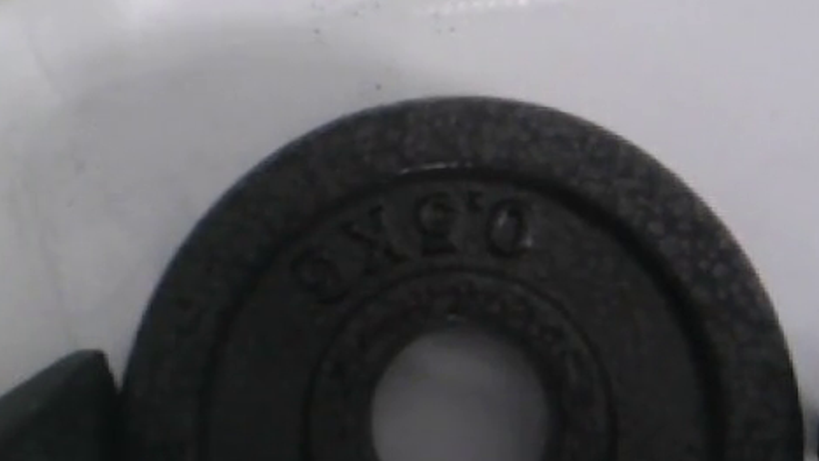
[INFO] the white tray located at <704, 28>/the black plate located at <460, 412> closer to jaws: black plate
